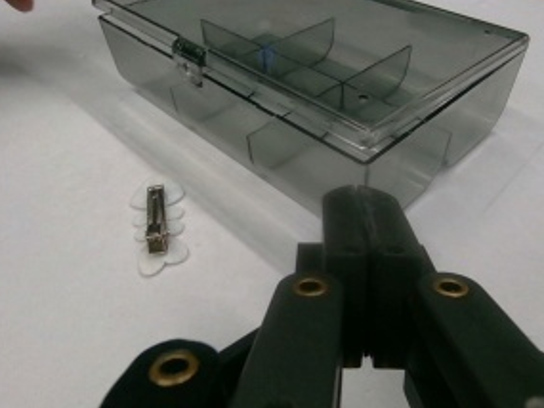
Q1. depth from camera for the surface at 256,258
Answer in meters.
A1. about 0.16 m

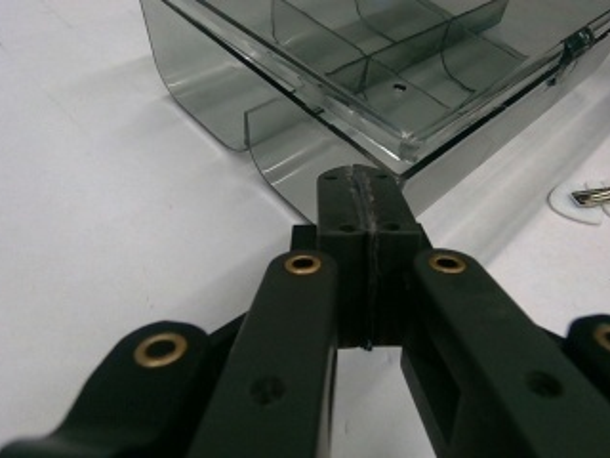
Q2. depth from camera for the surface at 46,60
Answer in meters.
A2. about 0.19 m

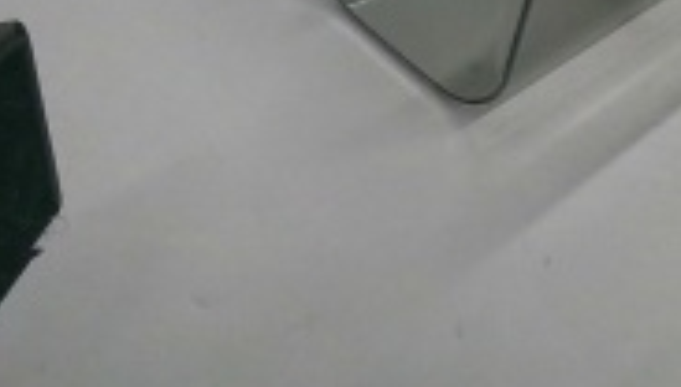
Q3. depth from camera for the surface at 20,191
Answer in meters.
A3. about 0.08 m

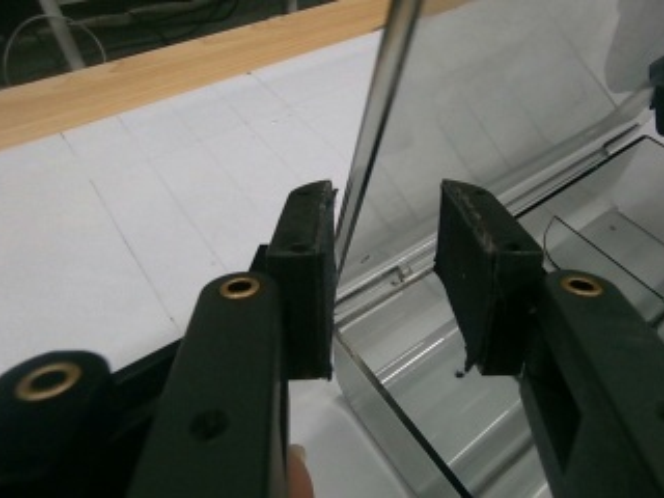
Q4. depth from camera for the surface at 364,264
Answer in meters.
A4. about 0.15 m

